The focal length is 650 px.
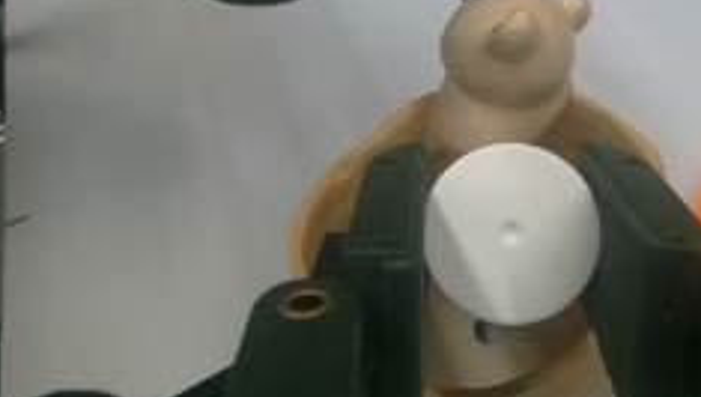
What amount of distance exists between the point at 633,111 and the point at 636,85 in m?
0.013

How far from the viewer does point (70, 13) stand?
30.2 centimetres

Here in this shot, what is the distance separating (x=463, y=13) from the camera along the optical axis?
12.5cm

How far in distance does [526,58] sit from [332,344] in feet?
0.252

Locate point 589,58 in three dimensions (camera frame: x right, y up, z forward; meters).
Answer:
(0.093, 0.055, 0.242)

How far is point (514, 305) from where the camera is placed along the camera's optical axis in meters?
0.081

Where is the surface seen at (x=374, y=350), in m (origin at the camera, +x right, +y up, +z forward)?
(0.003, -0.017, 0.073)

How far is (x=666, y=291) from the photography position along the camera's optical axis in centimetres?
6.9

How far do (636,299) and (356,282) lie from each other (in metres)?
0.032

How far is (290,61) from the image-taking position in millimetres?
266

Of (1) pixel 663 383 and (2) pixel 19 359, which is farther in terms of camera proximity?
(2) pixel 19 359

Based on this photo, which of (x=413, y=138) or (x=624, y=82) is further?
(x=624, y=82)

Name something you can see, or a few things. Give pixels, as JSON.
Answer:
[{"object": "white tube", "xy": [511, 234]}]

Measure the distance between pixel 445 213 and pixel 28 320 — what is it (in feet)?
0.590

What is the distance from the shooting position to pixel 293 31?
27.5 cm

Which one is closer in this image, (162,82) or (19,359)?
(19,359)

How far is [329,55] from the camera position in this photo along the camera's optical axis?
0.867 ft

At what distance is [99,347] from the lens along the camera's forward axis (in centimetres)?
21.2
